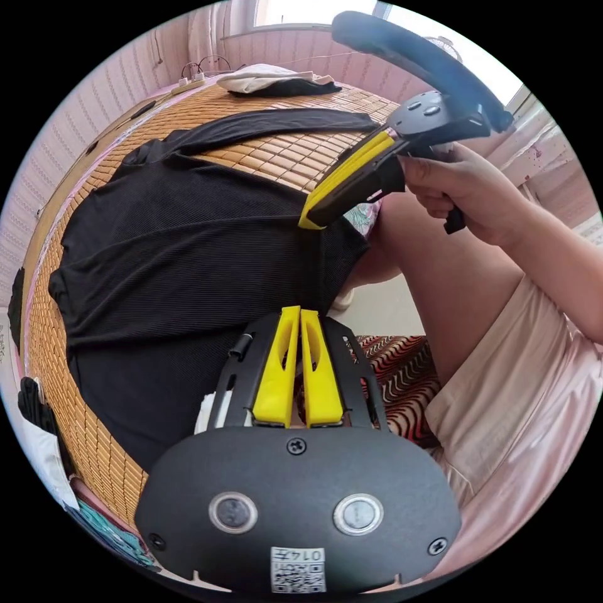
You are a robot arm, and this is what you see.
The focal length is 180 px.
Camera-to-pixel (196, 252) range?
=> Seen from the camera, pixel (196, 252) lies at a depth of 178 mm.
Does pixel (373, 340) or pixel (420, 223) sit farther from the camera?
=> Between pixel (373, 340) and pixel (420, 223), the more distant from the lens is pixel (373, 340).
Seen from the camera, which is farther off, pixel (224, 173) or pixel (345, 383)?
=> Looking at pixel (224, 173) and pixel (345, 383), the one further back is pixel (224, 173).
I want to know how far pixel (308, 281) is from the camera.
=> Pixel (308, 281) has a depth from the camera of 194 mm.
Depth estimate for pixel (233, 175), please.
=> Pixel (233, 175) has a depth from the camera of 195 mm.
